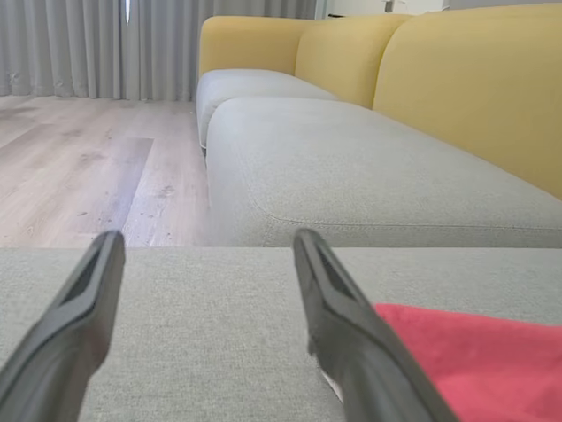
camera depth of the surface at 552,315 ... 0.363 m
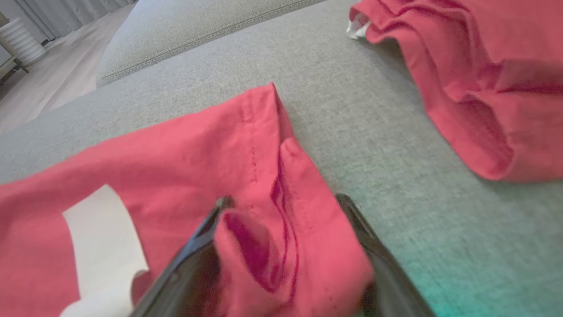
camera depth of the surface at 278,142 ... 0.107 m
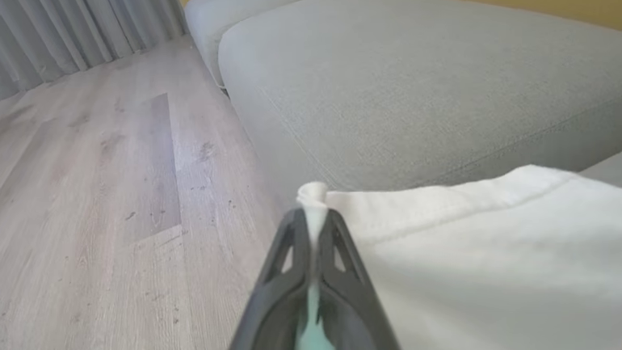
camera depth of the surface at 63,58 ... 2.966 m
